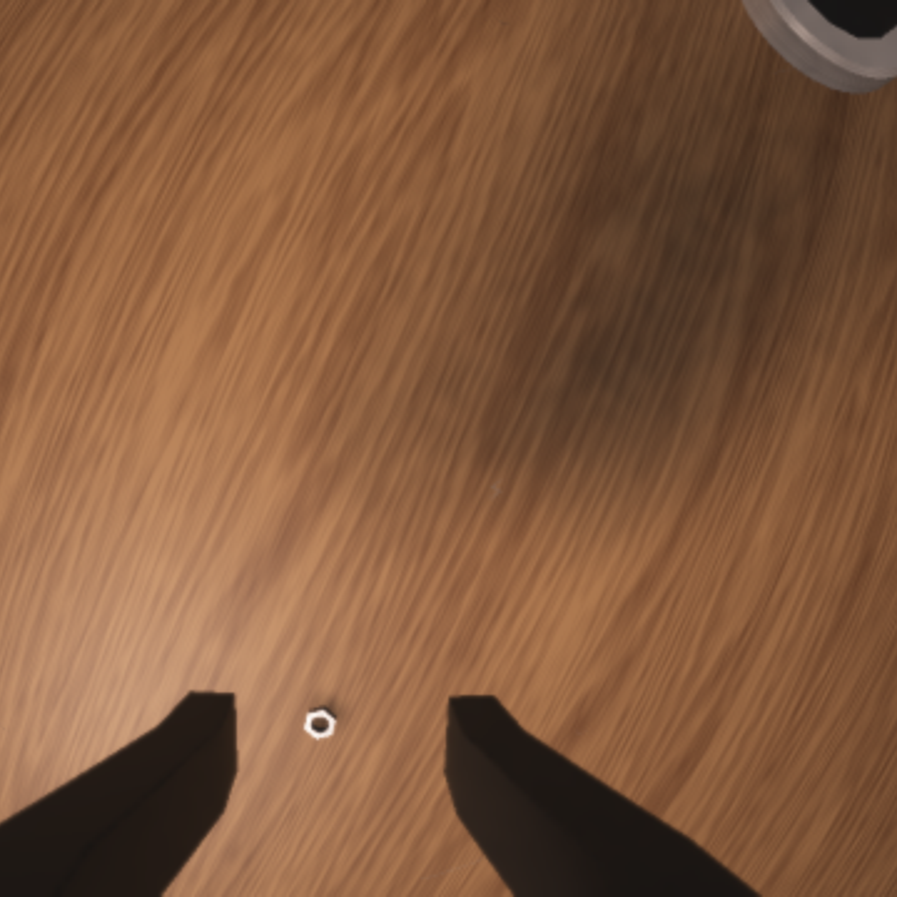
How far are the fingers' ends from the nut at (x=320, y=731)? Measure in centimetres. Approximately 10.8 centimeters
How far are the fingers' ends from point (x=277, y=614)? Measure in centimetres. Approximately 10.5 centimeters
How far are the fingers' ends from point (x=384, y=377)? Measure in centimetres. Approximately 13.0 centimeters
